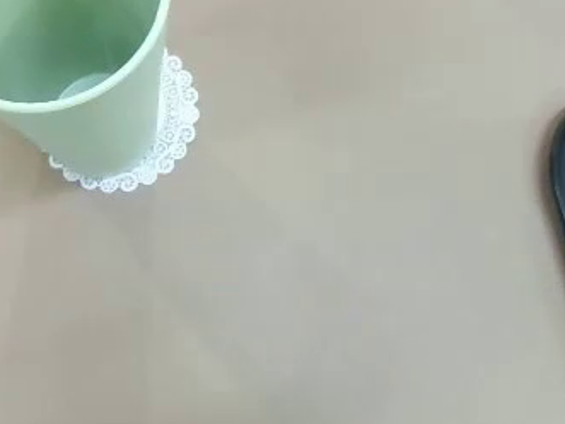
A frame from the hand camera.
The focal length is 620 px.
Which of these is closer to the viewer: the surface at (28, 96) or the surface at (270, 0)? Tell me briefly. -> The closer one is the surface at (28, 96).
Guess how far the surface at (514, 33) is from the lens. Tell me briefly. -> About 41.3 centimetres.
Of the surface at (169, 341) and the surface at (545, 153), which one is farther from the camera? Tell me briefly. -> The surface at (545, 153) is more distant.
What is the true 3D distance from the surface at (270, 0) to the surface at (28, 96)? Tell me briefly. -> The distance is about 16.2 centimetres.
If I'm looking through this camera, how far away is the surface at (33, 382)? Tell me briefly. -> 31.9 centimetres from the camera.
Work out how far the surface at (545, 21) is from the camera's viewpoint. Tell me briefly. -> Looks like 42.1 centimetres.
How far does the surface at (514, 33) sit from the surface at (545, 21)? Tell me briefly. -> Just about 3.4 centimetres.
